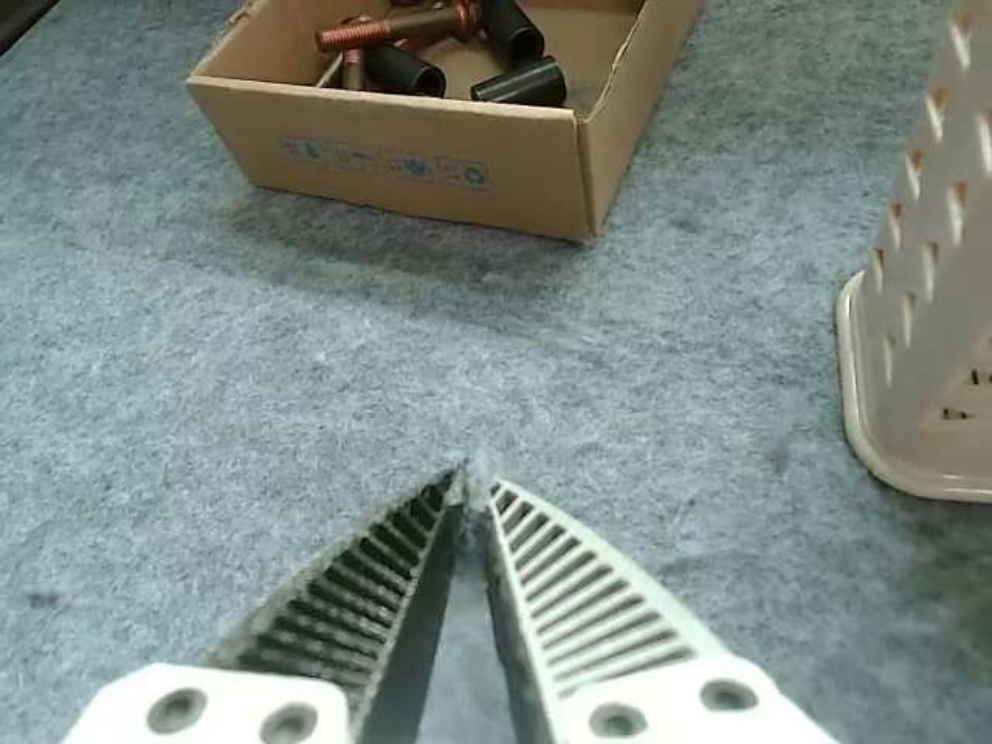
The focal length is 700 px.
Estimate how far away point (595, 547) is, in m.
0.107
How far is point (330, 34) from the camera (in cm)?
28.3
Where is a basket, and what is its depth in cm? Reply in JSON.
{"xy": [932, 312], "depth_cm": 13.8}
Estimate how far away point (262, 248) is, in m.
0.270
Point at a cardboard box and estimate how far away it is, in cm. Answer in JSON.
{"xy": [450, 107], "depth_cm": 20.9}
